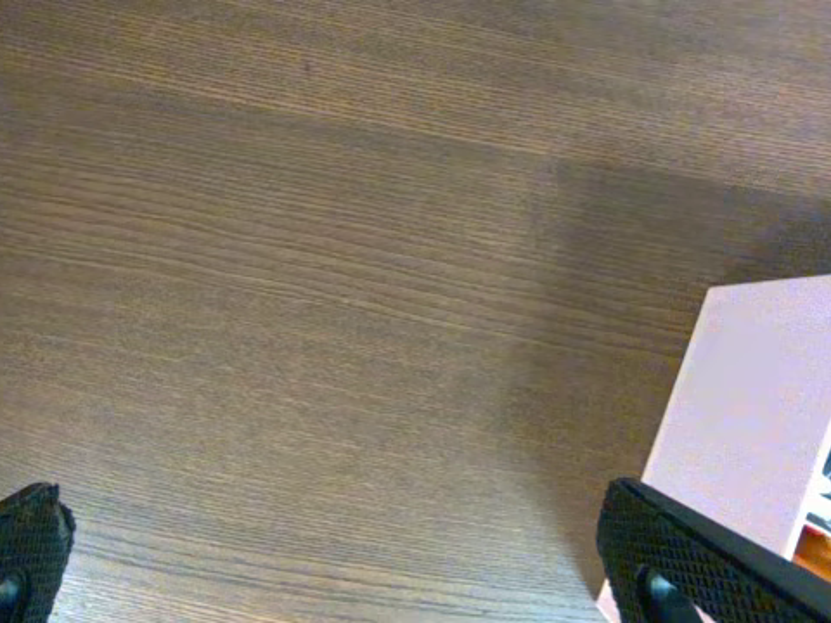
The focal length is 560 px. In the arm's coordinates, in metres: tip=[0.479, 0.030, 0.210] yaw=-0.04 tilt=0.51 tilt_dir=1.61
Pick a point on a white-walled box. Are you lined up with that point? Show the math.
White-walled box: pixel (783, 331)
Spot straight below the gripper: (352, 394)
Offset right in the picture ≈ 0.190 m
Offset up in the picture ≈ 0.036 m
Picture right, in the arm's axes = (cos(yaw), sin(yaw)) = (cos(-0.04), sin(-0.04)) = (0.999, -0.040)
Picture up, in the arm's axes = (-sin(yaw), cos(yaw)) = (0.040, 0.999)
Move = offset right × picture right + offset up × picture up = 0.190 × (0.999, -0.040) + 0.036 × (0.040, 0.999) = (0.191, 0.028) m
Target = tip + move = (0.479, 0.030) + (0.191, 0.028) = (0.670, 0.058) m
Distance to move = √(0.191² + 0.028²) = 0.193 m
Lined up (within 0.02 m)? 0.193 ≥ 0.02, so no
